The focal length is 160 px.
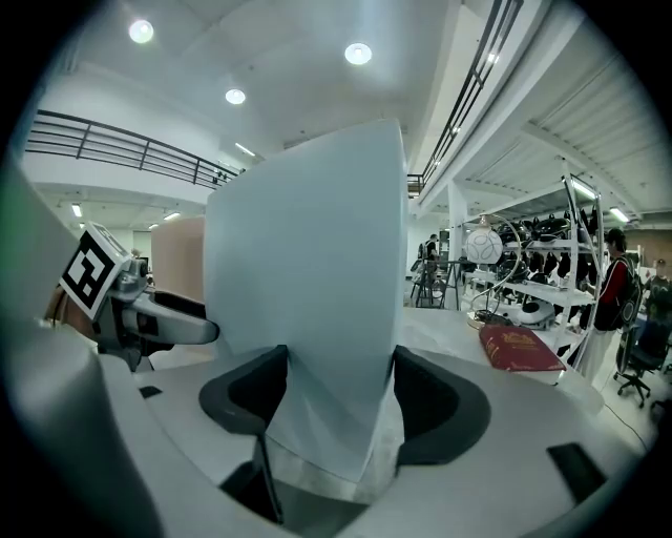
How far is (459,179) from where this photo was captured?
219.0 cm

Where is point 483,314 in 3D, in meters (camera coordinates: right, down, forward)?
(0.538, 0.164, 0.462)

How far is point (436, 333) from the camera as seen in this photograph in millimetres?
450

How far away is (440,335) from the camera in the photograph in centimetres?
43.4

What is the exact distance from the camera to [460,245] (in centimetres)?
226.7

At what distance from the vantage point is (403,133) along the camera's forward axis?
16.467ft

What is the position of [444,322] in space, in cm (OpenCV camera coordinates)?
(40.3, 19.6, 53.0)

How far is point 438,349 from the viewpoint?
364 mm

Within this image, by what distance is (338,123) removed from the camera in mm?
4723

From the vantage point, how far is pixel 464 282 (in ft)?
6.953

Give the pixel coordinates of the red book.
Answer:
[520,349]
